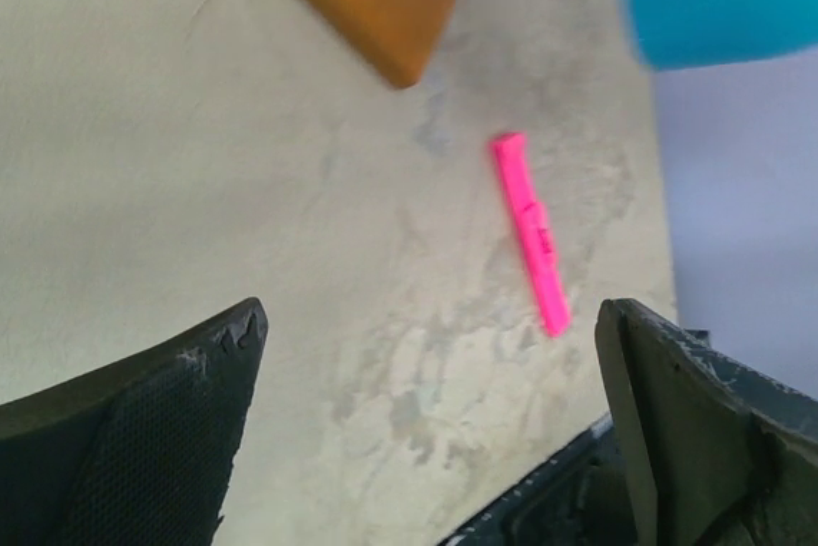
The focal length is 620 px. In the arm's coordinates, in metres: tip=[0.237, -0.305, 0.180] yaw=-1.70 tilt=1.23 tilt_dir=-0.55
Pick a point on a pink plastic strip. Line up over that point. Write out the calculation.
Pink plastic strip: pixel (527, 212)
Spot straight below the gripper: (151, 319)
Error right in the picture ≈ 0.251 m
Error up in the picture ≈ 0.080 m
Picture right, in the arm's axes = (cos(yaw), sin(yaw)) = (cos(-1.70), sin(-1.70)) = (-0.129, -0.992)
Picture up, in the arm's axes = (-sin(yaw), cos(yaw)) = (0.992, -0.129)
Move = error right × picture right + error up × picture up = 0.251 × (-0.129, -0.992) + 0.080 × (0.992, -0.129) = (0.047, -0.259) m
Goal = tip + move = (0.237, -0.305) + (0.047, -0.259) = (0.284, -0.564) m
Distance to move = √(0.047² + (-0.259)²) = 0.263 m
Lined up before moving (within 0.02 m)? 0.263 ≥ 0.02, so no
